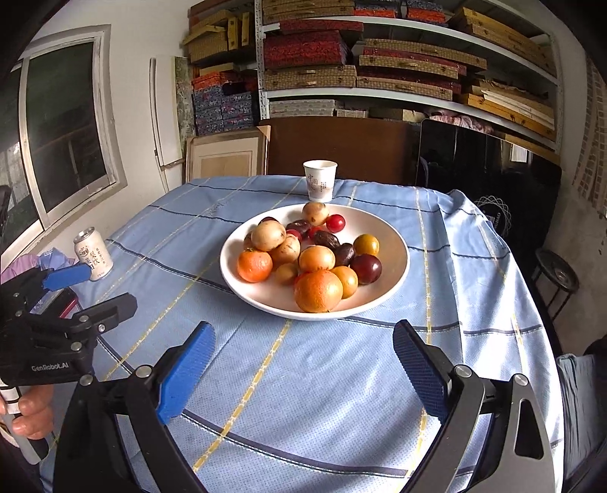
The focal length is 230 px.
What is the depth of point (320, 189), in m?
0.49
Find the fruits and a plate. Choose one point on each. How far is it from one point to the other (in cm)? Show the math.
Fruits: pixel (314, 258), depth ≈ 26.0 cm
Plate: pixel (394, 242), depth ≈ 32.4 cm
Gap across the image ≈ 12.2 cm
Depth gap = 32.4 - 26.0 = 6.4 cm
Straight-line distance = √(gap across the image² + depth gap²) = √(12.2² + 6.4²) = 13.8 cm
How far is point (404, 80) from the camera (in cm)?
87.8
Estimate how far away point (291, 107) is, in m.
1.18
